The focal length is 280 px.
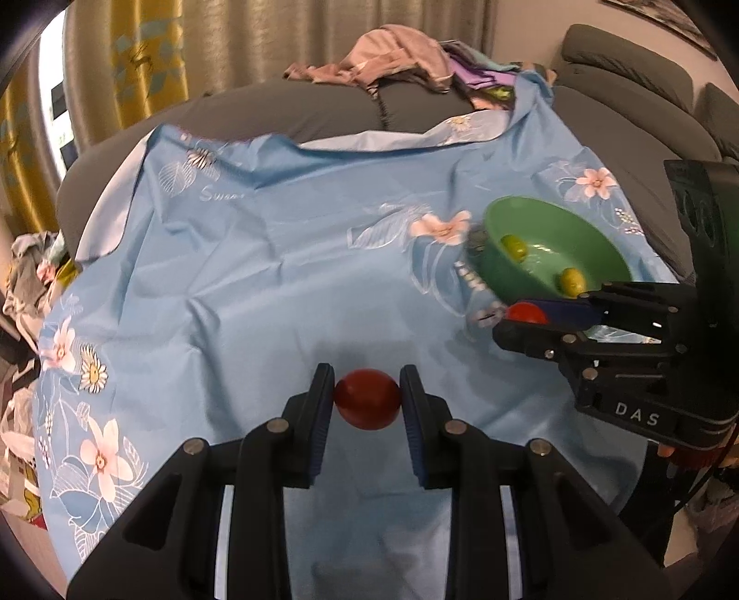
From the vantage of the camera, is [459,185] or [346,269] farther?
[459,185]

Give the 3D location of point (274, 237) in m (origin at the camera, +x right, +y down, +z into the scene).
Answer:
(-0.128, -0.086, 0.356)

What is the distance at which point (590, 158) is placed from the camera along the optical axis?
52.5 cm

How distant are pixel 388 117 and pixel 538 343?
2.032 ft

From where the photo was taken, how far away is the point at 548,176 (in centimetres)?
57.3

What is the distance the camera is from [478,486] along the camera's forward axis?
0.05 meters

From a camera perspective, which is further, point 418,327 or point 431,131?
point 431,131

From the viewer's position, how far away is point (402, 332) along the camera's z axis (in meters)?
0.28

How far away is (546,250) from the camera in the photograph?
1.160 feet

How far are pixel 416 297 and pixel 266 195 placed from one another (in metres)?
0.34

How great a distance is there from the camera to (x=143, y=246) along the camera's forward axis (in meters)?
0.35

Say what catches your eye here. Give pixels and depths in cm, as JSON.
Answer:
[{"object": "blue floral cloth", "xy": [277, 277], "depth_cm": 29.8}, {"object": "green bowl", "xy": [499, 217], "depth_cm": 32.4}]

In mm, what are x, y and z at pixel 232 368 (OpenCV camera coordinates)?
(-132, 63, 241)

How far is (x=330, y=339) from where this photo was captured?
26.9 centimetres

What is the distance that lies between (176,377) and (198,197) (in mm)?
366

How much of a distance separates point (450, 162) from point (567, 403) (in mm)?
538

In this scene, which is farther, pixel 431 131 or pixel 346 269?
pixel 431 131

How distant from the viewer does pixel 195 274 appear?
0.31 meters
